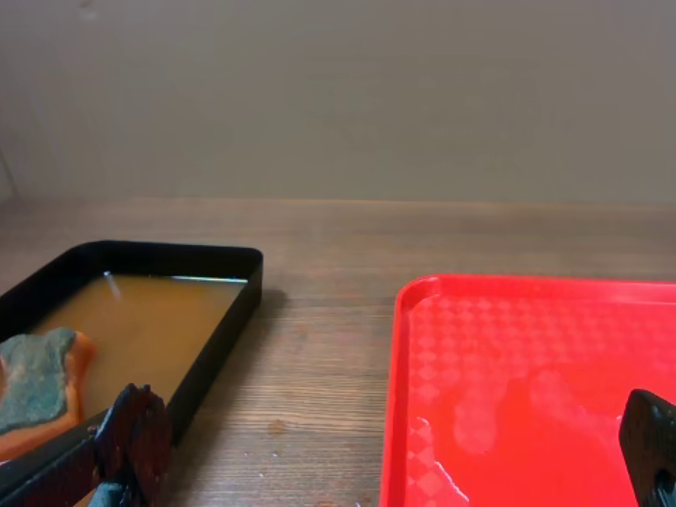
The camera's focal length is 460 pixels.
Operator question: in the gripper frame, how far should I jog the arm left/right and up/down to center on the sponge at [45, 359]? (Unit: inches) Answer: left: 9.2 inches / down: 4.9 inches
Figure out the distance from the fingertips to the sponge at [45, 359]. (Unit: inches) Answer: 12.4 inches
